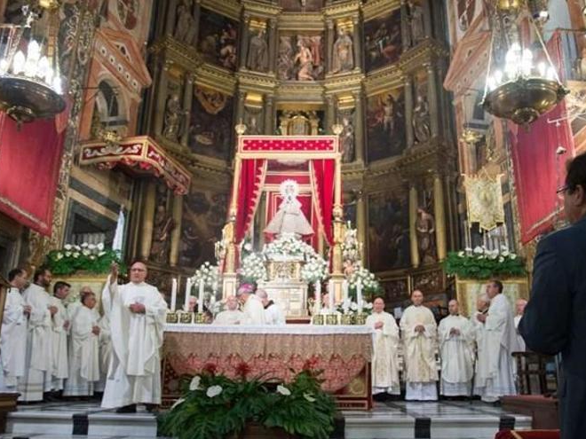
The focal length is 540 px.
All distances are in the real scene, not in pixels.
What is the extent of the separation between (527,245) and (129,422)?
27.1ft

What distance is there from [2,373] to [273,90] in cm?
1403

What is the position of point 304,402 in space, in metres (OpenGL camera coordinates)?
(0.11, -1.60, -4.74)

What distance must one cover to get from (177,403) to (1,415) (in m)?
1.84

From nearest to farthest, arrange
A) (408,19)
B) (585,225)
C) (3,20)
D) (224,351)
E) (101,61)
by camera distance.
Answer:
(585,225), (224,351), (3,20), (101,61), (408,19)

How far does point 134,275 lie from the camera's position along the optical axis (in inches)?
262

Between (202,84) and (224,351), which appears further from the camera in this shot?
(202,84)

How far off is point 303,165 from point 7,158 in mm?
6613

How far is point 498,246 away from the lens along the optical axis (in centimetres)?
1263

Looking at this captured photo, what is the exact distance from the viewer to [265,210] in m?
15.1

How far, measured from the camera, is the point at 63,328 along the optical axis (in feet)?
28.6

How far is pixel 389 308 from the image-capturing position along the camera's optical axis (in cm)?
1556

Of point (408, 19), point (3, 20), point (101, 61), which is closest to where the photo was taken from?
point (3, 20)

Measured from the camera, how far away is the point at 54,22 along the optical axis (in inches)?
452

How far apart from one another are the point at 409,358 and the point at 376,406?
6.14ft

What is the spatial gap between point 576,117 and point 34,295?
28.8ft

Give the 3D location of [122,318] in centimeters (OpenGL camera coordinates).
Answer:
(-200, -117, -650)

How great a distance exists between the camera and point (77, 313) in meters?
9.25

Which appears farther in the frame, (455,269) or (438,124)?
(438,124)

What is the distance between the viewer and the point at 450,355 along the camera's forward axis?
9.23 metres

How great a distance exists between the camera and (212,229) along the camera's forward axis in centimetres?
1694

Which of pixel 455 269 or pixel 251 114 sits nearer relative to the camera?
pixel 455 269

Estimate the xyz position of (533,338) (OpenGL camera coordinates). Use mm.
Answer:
(781, -387, -1721)
